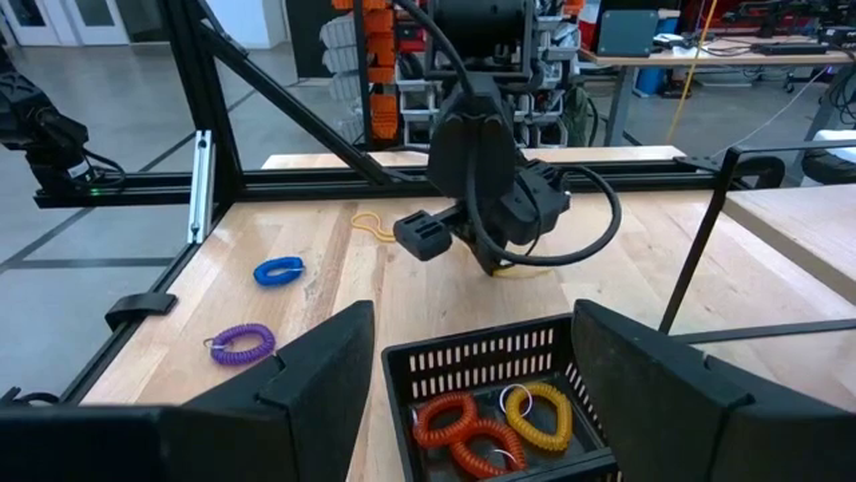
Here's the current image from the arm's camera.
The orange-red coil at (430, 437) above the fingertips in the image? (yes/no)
No.
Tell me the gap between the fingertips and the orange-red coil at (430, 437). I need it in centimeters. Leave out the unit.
21.2
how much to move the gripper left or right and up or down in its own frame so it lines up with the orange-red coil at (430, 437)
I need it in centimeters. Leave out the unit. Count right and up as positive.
-1.1, -16.8
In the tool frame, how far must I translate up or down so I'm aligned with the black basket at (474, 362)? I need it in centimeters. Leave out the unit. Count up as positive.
-14.5
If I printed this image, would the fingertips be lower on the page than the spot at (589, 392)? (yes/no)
No.
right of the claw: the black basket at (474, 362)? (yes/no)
Yes.
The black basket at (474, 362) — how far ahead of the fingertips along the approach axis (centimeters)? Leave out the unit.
18.1
